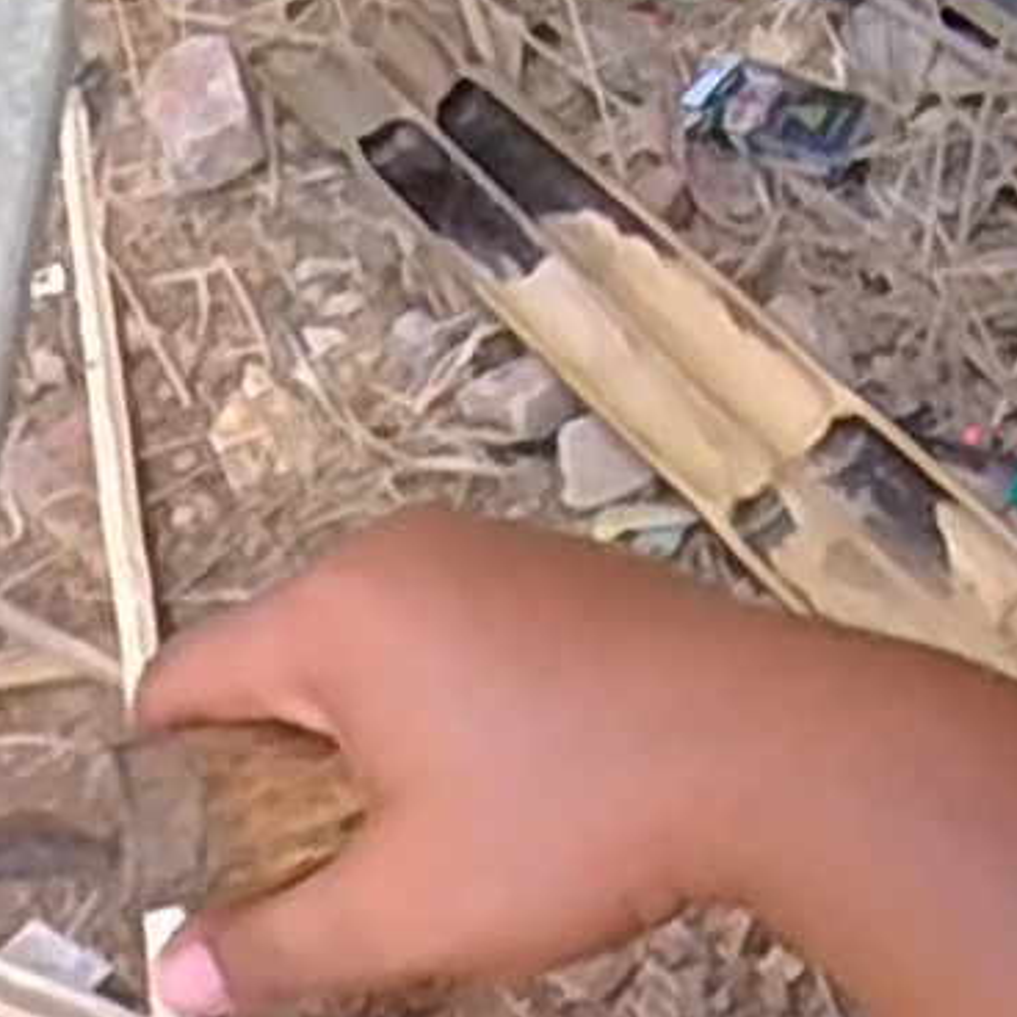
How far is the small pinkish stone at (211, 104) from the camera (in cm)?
121.4
